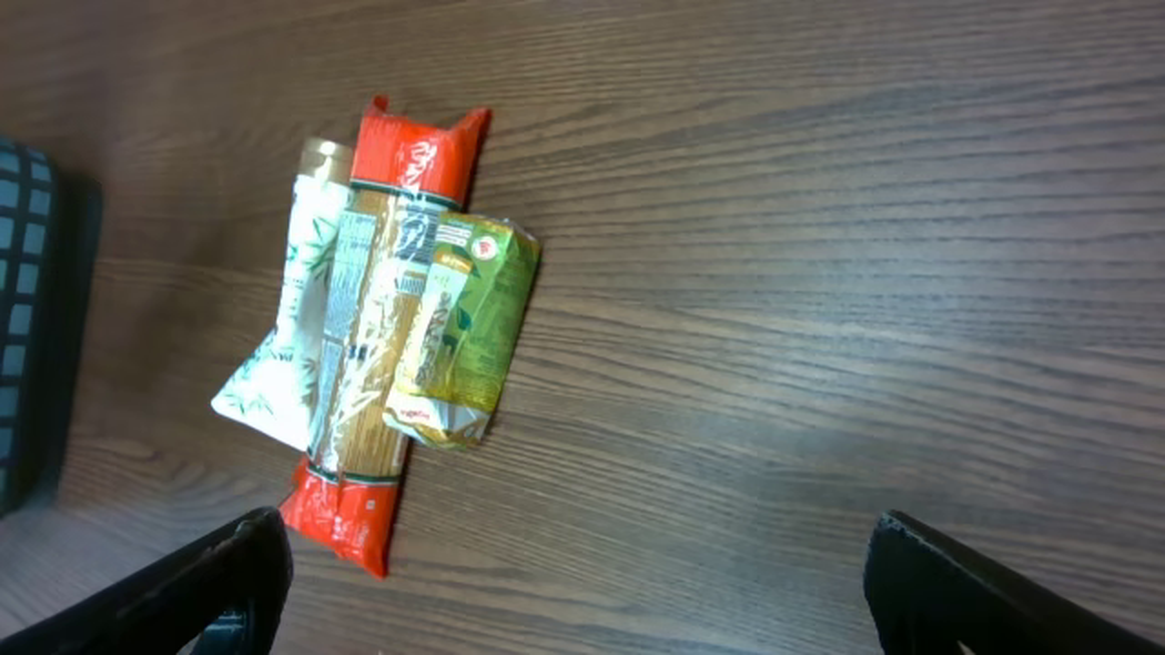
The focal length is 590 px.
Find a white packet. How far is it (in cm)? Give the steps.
Position in the image: (268, 397)
Edges: (257, 428), (349, 177)
Size in the image = sqrt((349 - 257)^2 + (428 - 177)^2) = 267 px
True size ≈ 19.0 cm
Distance = focal length * true size / size in the image = 590 * 19.0 / 267 = 42.0 cm
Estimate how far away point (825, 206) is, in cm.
29.9
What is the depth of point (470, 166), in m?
0.385
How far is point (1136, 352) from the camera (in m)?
0.242
